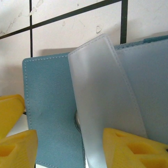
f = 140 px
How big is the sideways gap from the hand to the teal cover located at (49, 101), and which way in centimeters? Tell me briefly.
Probably 1.6cm left.

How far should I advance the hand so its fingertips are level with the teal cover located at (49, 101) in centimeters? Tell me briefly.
Roughly 2.9cm.

